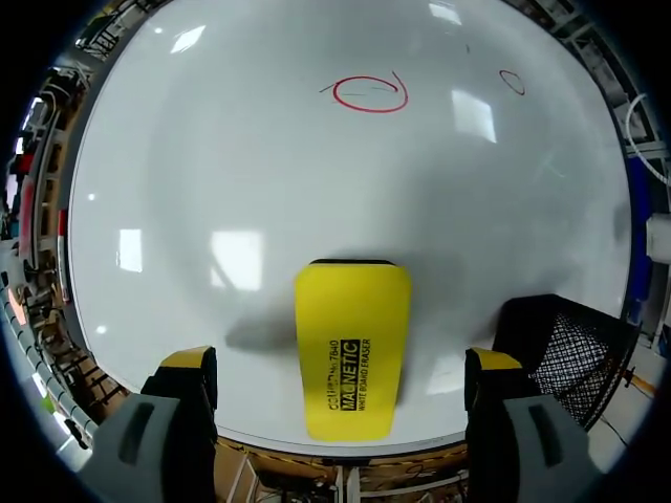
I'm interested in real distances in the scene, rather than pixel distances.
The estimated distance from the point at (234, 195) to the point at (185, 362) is 89 mm.
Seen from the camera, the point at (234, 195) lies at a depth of 110 mm.
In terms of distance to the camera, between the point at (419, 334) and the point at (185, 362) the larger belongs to the point at (419, 334).
